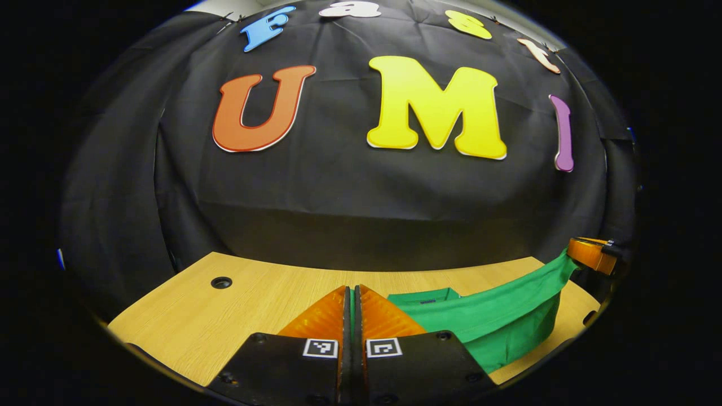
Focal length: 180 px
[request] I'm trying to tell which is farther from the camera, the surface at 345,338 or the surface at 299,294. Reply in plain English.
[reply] the surface at 299,294
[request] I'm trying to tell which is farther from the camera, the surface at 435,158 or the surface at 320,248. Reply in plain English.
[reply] the surface at 320,248
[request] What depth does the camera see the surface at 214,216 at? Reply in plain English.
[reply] Its depth is about 14.1in.
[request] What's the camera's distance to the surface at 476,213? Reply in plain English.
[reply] Its depth is about 13.6in.
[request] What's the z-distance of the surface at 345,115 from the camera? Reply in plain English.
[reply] It's about 13.3in away.
